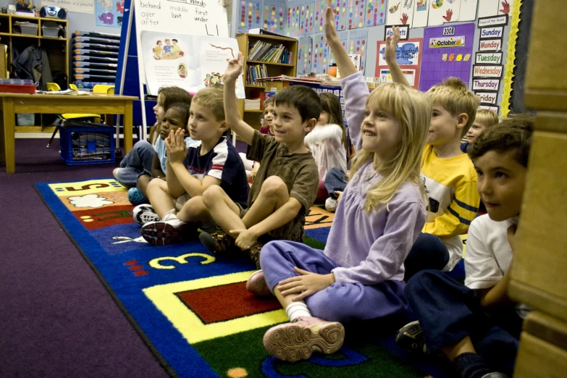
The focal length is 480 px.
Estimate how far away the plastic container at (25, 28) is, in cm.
616.8
